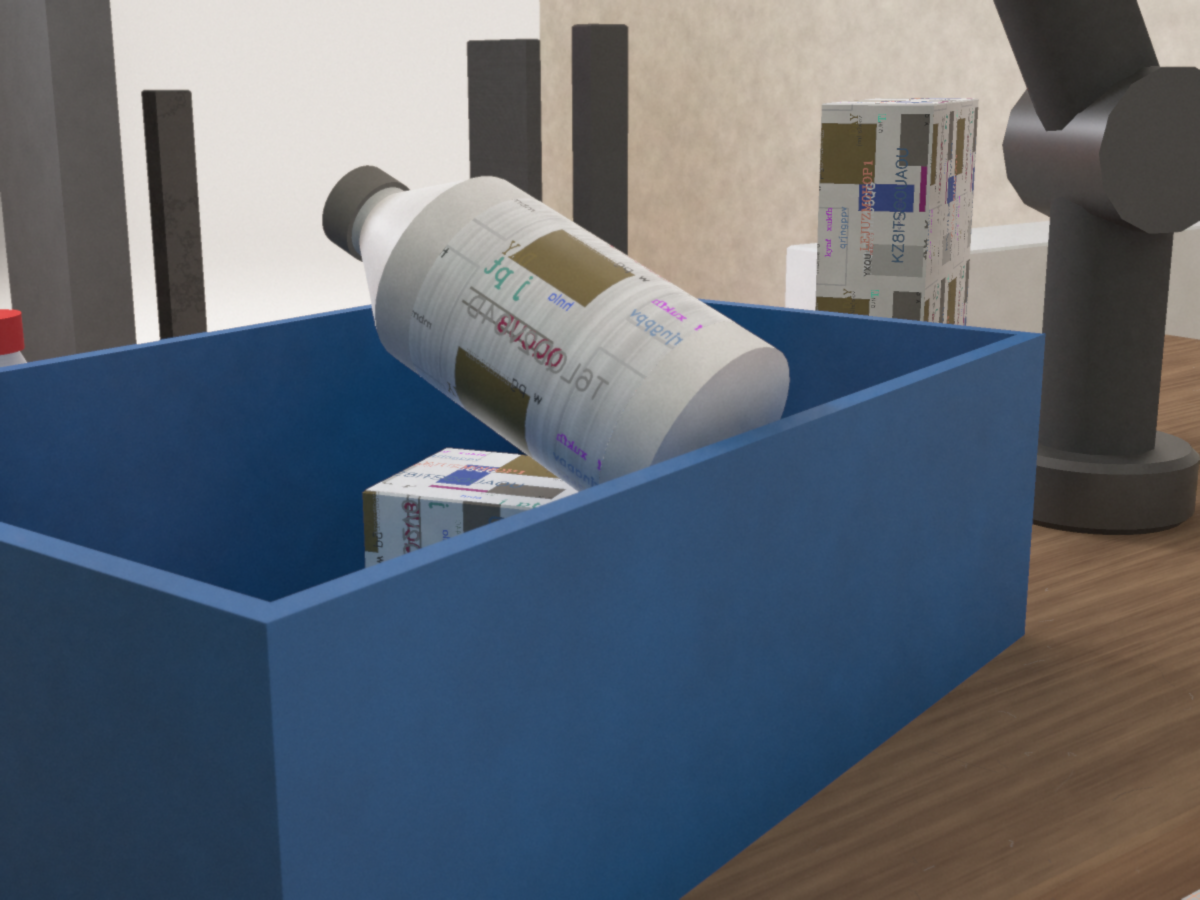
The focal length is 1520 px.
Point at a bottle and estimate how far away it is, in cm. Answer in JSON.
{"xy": [549, 327], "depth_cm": 43.6}
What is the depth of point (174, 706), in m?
0.296
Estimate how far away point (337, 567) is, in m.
0.642
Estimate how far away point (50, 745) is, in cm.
32.7
